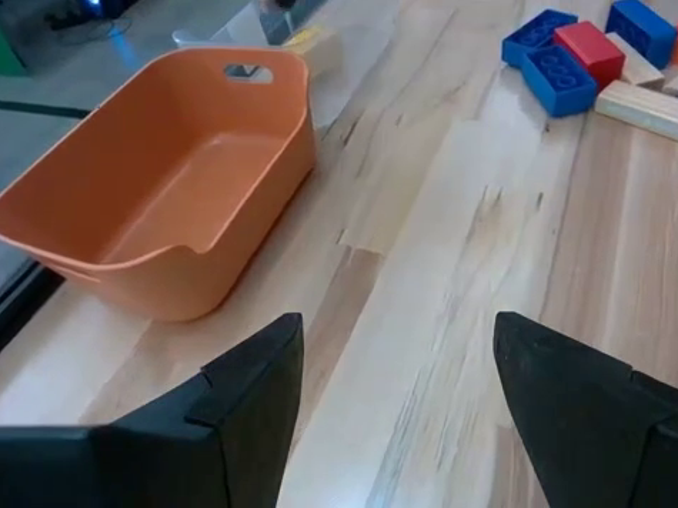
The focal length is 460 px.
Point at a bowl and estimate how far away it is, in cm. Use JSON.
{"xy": [167, 171], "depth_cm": 38.7}
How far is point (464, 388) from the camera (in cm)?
24.0
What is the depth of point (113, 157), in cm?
34.7
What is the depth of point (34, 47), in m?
2.828
